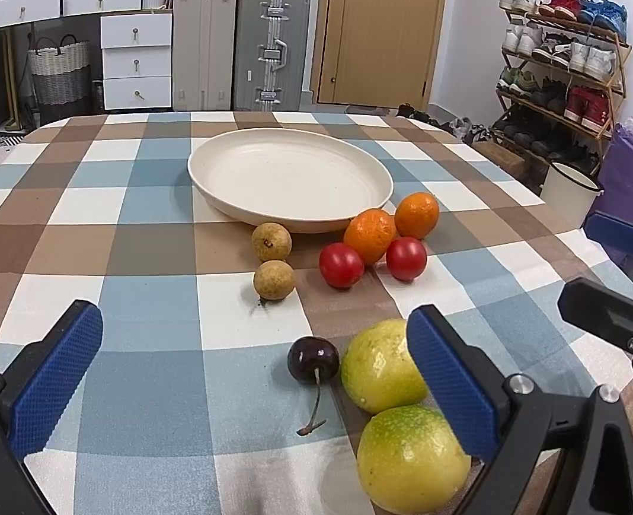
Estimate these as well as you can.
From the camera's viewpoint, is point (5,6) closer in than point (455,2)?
yep

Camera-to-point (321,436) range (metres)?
0.189 m

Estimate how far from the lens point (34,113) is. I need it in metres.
1.704 m

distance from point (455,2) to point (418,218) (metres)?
3.229 m

